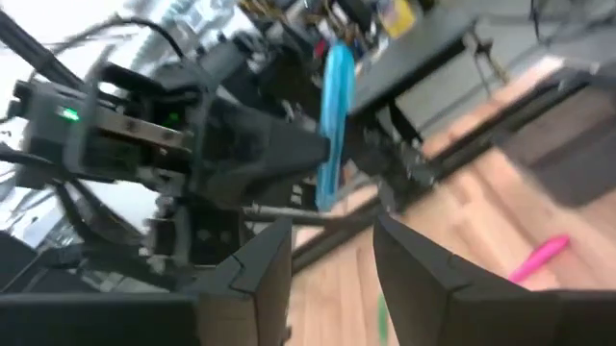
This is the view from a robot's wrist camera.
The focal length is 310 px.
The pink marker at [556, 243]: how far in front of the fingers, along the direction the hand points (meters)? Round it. 0.23 m.
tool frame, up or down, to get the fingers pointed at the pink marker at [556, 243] Down.
